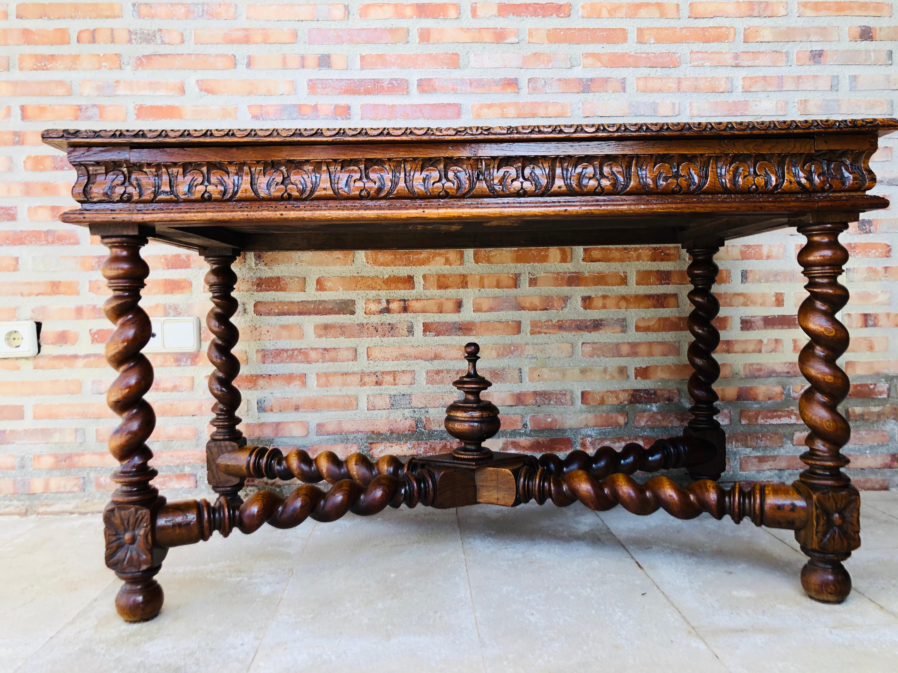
Prompt: depth of the bun foot at (825, 577)
Answer in m.
Response: About 1.12 m from the camera.

Prompt: Which is at a greater distance from the camera, the brick at (131, 88) or the turned finial at (472, 412)?
Response: The brick is farther.

Prompt: What is the depth value of the light switch plate at (173, 335), in m?
Response: The light switch plate at (173, 335) sits about 1.64 m away.

